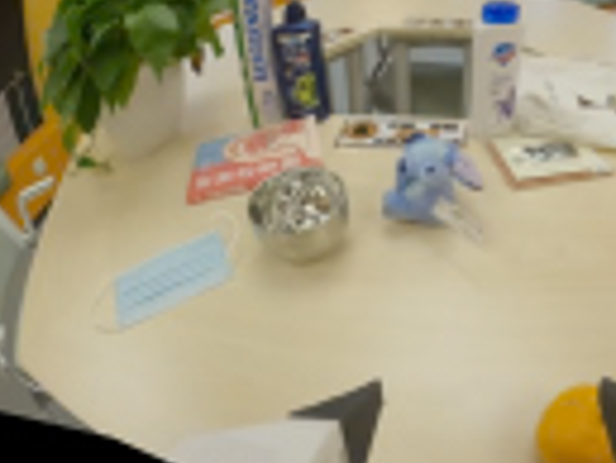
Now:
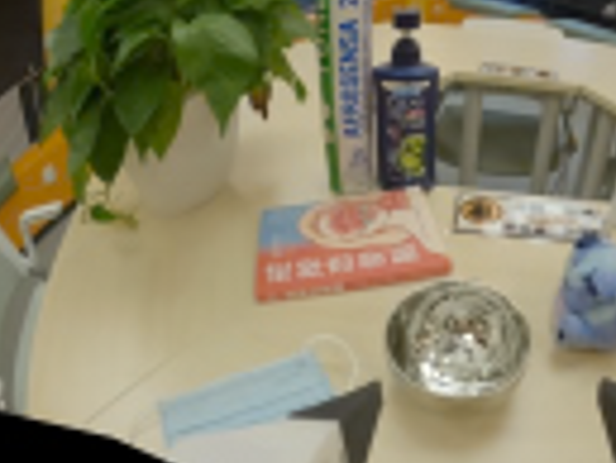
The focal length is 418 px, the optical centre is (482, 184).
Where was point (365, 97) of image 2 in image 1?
[268, 50]
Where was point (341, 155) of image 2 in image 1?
[255, 96]
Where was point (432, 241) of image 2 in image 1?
[313, 151]
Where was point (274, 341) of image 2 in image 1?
[194, 227]
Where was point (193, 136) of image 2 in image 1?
[147, 92]
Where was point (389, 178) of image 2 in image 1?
[292, 112]
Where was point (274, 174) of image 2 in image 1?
[213, 120]
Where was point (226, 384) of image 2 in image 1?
[159, 257]
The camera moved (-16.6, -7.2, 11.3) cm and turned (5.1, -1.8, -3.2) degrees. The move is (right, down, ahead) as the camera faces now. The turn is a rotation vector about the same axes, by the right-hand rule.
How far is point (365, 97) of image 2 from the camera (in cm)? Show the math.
Match in image 1: (268, 50)
Lens distortion: too large to triangulate
Depth ~ 49.0 cm
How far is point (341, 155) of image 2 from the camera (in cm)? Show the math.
Match in image 1: (255, 96)
Lens distortion: too large to triangulate
Depth ~ 51.8 cm
